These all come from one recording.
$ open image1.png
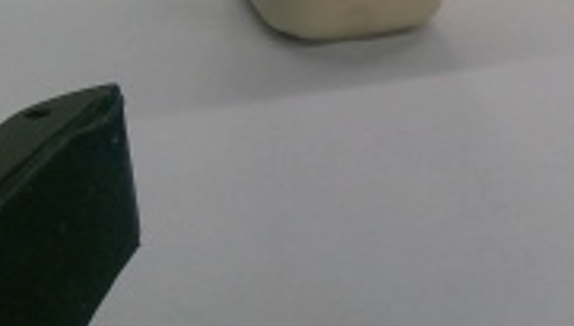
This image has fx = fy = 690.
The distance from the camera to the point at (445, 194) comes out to 22 cm.
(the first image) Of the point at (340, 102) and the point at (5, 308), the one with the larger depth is the point at (340, 102).
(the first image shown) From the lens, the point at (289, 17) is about 27 cm away.
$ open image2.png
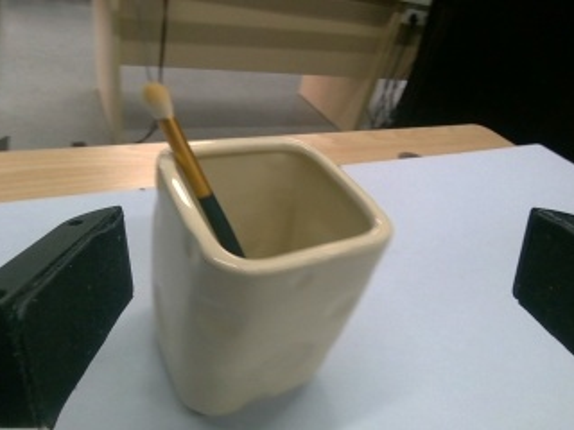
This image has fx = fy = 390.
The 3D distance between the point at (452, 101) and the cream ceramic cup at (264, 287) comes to 148 cm.
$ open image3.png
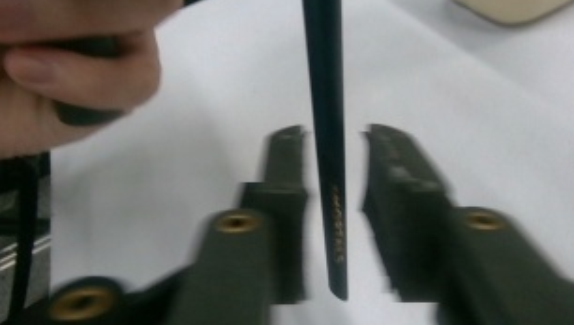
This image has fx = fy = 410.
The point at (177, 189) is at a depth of 24 cm.
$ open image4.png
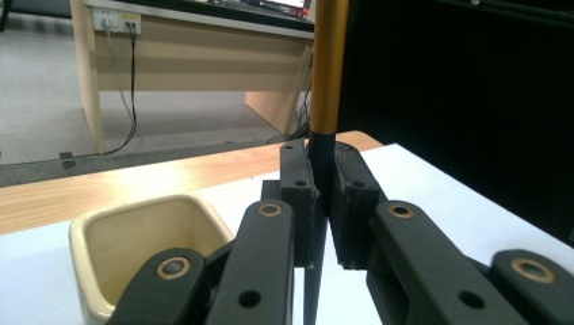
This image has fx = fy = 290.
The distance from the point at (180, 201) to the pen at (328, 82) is 16 cm.
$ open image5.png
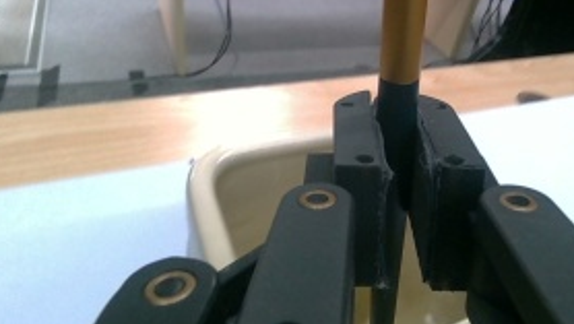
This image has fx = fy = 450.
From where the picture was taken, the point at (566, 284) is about 5 cm away.
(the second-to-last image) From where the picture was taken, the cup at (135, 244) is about 21 cm away.
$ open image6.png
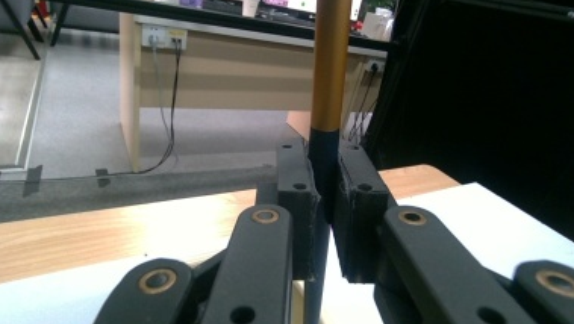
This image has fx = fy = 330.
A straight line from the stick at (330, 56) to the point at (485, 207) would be 58 cm long.
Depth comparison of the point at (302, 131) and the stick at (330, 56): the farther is the point at (302, 131).
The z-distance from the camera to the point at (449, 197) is 55 cm.
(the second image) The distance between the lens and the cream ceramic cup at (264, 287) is 13 cm.
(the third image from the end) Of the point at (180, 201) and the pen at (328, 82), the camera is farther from the point at (180, 201).
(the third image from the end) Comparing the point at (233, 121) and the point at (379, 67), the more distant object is the point at (233, 121).
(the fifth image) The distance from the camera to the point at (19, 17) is 187 cm.
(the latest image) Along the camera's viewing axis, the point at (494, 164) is 118 cm out.
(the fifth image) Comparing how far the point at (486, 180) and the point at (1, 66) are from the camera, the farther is the point at (1, 66).
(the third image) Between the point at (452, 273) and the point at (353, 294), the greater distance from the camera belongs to the point at (353, 294).
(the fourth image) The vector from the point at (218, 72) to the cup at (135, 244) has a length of 154 cm.
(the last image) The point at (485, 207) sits 55 cm from the camera.
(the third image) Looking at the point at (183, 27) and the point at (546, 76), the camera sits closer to the point at (546, 76).
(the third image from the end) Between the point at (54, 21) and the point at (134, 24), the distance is 294 cm.
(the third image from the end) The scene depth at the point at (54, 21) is 324 cm.
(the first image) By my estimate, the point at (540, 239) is 21 cm from the camera.
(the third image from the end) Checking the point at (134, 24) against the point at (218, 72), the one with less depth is the point at (134, 24).
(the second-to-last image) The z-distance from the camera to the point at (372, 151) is 8 cm.
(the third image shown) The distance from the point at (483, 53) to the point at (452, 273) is 22 cm.
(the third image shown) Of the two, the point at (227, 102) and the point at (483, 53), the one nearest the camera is the point at (483, 53).
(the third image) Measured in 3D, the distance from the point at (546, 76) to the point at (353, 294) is 16 cm.
